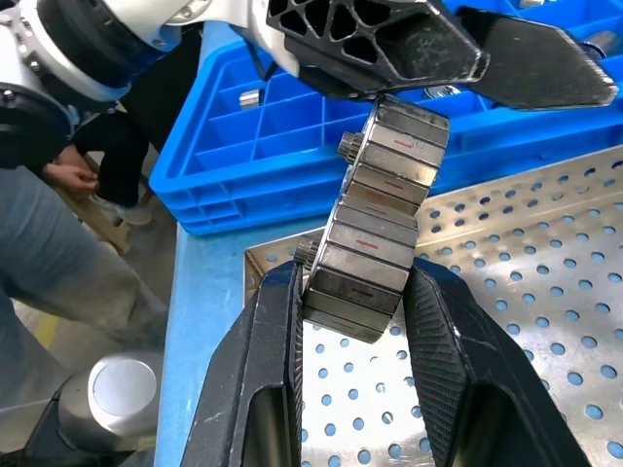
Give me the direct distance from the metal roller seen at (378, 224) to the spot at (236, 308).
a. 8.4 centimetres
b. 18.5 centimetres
b

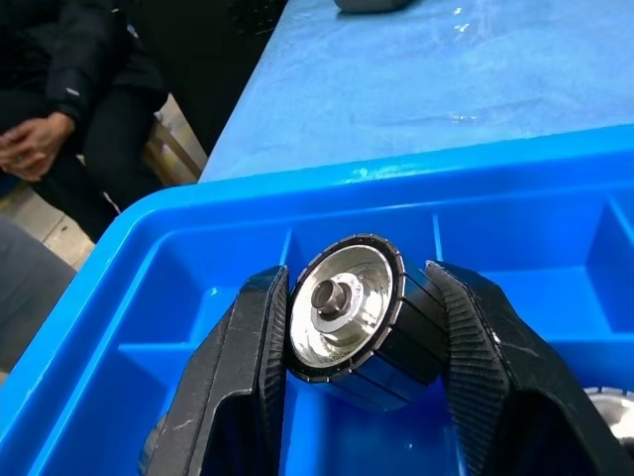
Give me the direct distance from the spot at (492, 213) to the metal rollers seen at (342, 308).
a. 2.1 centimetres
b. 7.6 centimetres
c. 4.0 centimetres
b

